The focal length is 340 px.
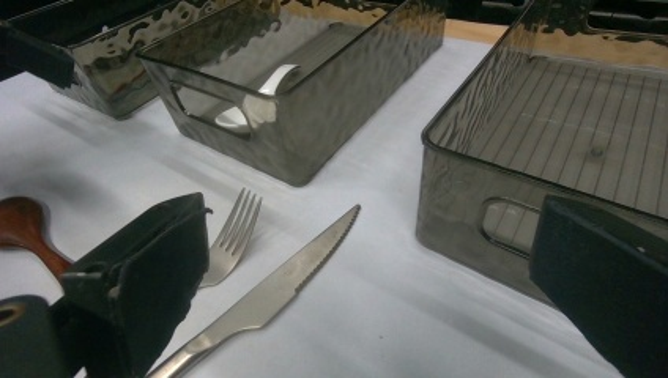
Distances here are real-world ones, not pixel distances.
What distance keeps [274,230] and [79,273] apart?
16.8cm

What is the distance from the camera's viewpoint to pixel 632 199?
207 millimetres

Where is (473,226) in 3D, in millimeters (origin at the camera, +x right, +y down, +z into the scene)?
(67, 18, 164)

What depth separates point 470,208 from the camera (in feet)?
0.516

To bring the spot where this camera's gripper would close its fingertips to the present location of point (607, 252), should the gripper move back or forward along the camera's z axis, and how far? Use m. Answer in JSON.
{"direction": "back", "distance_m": 0.047}

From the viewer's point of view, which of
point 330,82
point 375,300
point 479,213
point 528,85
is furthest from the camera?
point 528,85

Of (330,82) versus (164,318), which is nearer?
(164,318)

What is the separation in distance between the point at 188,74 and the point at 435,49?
0.832ft

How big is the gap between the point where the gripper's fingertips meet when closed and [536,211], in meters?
0.076

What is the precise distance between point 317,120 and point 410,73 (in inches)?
5.76

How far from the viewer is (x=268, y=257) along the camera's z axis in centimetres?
21.0

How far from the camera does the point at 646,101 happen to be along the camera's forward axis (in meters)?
0.265

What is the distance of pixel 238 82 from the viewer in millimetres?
350

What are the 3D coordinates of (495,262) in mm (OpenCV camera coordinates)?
(82, 37, 172)

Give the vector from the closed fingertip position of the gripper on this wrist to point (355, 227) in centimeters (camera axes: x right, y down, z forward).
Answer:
(0.5, 1.8, 10.6)

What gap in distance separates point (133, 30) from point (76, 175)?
0.143 m

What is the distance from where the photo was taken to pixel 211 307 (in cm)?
19.1

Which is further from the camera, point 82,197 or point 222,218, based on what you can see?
point 82,197

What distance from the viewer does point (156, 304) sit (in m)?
0.067

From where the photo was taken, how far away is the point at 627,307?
0.063 m

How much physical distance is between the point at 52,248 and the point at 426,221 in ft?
0.805

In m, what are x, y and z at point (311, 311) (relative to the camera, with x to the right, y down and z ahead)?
(-0.012, 0.066, 0.183)

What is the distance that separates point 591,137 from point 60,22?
54.3 cm

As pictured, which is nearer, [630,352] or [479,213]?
[630,352]

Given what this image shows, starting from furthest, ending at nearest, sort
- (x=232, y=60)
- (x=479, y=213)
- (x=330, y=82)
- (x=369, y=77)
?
(x=232, y=60) > (x=369, y=77) > (x=330, y=82) > (x=479, y=213)

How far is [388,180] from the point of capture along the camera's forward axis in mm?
243

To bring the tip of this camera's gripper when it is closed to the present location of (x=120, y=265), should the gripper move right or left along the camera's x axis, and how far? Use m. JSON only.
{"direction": "left", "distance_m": 0.045}
